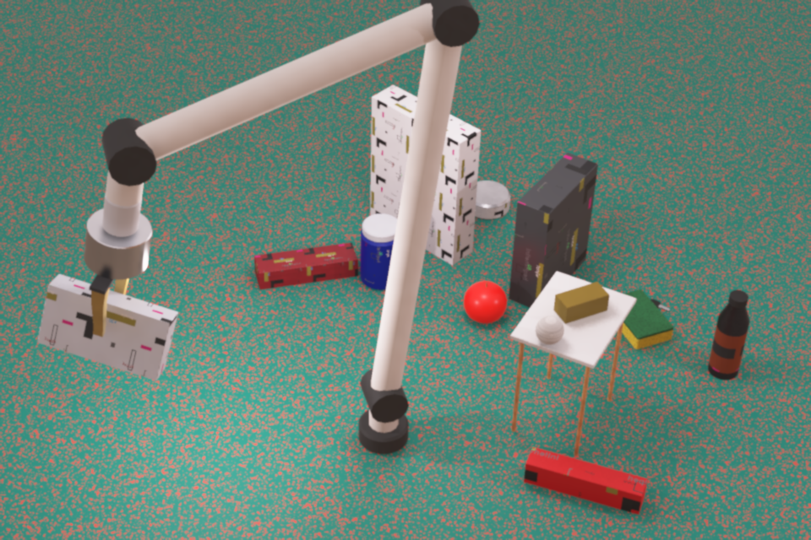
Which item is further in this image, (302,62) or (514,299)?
(514,299)

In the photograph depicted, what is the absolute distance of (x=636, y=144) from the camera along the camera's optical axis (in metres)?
3.046

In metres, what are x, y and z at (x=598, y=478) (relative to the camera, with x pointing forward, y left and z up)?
(2.284, -0.291, -0.315)

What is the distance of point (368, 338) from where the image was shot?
257.7 cm

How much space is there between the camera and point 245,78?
3.198 metres

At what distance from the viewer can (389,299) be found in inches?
86.75

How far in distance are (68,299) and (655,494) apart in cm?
93.0

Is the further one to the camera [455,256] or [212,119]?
[455,256]

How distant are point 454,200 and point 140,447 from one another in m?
0.697

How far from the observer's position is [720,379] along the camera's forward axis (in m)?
2.521

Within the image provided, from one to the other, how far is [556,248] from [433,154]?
61.0 cm

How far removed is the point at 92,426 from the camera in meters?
2.401

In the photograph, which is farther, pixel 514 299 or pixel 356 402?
pixel 514 299

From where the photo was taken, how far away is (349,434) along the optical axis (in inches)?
94.58

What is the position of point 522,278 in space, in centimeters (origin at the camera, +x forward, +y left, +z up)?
(262.0, -20.2, -1.4)

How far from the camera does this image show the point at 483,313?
2.574m

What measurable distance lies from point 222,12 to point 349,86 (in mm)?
417
